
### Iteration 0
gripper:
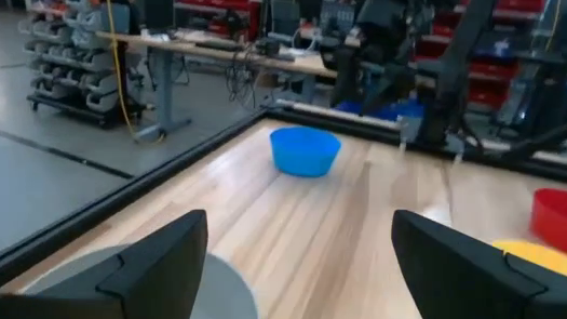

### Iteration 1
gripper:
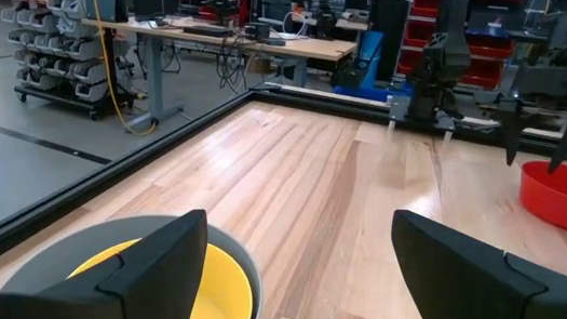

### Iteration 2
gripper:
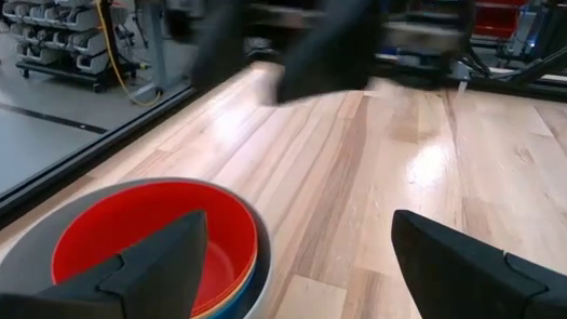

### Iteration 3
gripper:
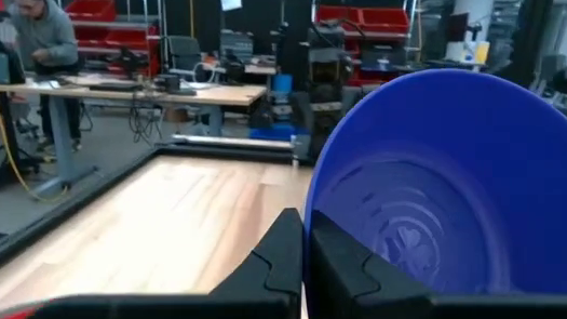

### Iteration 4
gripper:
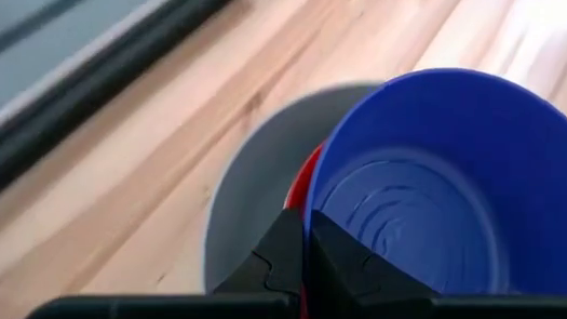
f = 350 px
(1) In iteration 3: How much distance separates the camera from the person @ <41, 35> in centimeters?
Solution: From the lens, the person @ <41, 35> is about 268.3 centimeters away.
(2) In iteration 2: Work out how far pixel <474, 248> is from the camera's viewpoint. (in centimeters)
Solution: Pixel <474, 248> is at a depth of 7.8 centimeters.
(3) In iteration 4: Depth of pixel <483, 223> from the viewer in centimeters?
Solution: Pixel <483, 223> lies at roughly 14.5 centimeters from the camera.
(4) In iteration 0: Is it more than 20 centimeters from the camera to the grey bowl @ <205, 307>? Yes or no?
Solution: Yes
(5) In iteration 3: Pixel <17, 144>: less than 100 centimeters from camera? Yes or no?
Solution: No
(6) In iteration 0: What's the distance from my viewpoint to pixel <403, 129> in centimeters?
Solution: The range from the camera to pixel <403, 129> is 78.1 centimeters.
